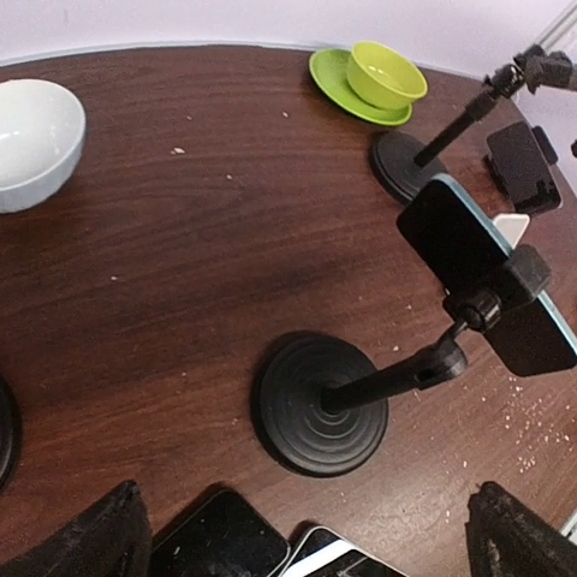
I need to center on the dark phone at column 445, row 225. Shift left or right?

right

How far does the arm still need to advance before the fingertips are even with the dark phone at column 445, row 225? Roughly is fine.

about 17 cm

